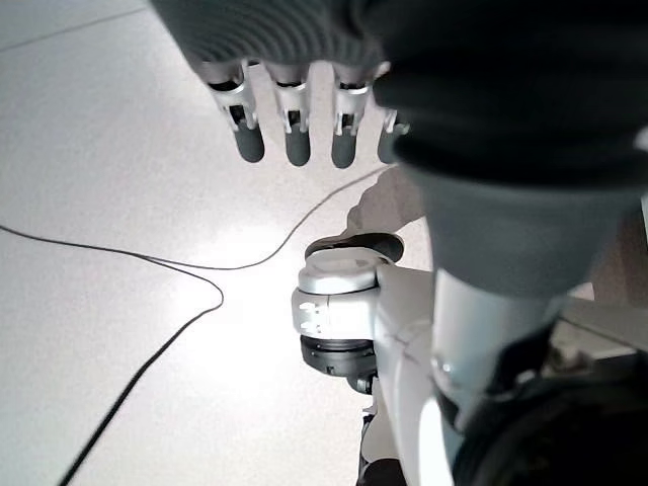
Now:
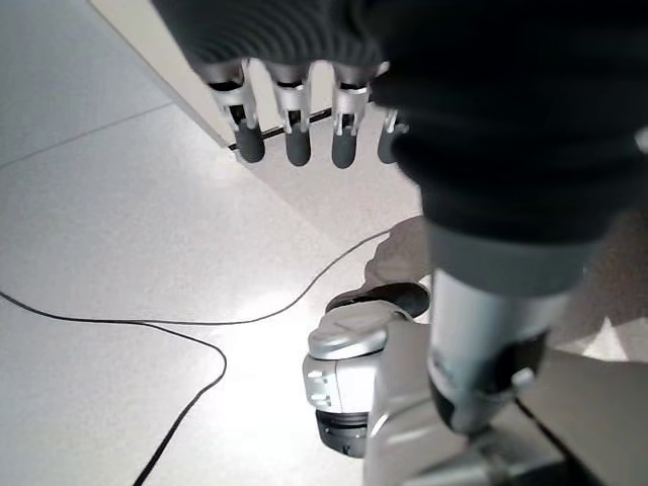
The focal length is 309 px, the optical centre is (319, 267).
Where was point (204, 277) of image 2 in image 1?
[183, 210]
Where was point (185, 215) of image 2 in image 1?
[163, 141]
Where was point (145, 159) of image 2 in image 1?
[117, 72]
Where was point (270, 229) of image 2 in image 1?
[253, 167]
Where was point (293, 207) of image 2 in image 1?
[277, 145]
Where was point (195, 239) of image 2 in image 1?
[174, 169]
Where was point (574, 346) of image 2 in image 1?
hidden
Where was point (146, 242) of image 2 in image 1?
[121, 167]
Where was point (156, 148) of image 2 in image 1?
[129, 60]
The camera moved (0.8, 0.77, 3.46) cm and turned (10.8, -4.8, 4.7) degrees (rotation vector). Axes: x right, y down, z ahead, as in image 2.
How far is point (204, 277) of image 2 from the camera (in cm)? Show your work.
Same point in image 1: (183, 210)
Lens distortion: small
Corrected for the turn = (183, 210) rotated by (-10.8, 4.8, -4.7) degrees = (213, 279)
Disparity in x = 213 - 204 = 9 px, too small to triangulate
Depth ≈ 64.1 cm
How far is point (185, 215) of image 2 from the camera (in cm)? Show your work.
Same point in image 1: (163, 141)
Lens distortion: small
Corrected for the turn = (163, 141) rotated by (-10.8, 4.8, -4.7) degrees = (195, 219)
Disparity in x = 195 - 185 = 10 px
Pixels from centre = 195 - 319 = -124 px
Depth = (focal length · move right - pixels from centre · move ahead) / disparity = (309 · 0.8 - (-124) · 3.46) / 10 = (247.2 - (-429.04)) / 10 = 676.24 / 10 = 67.6 cm
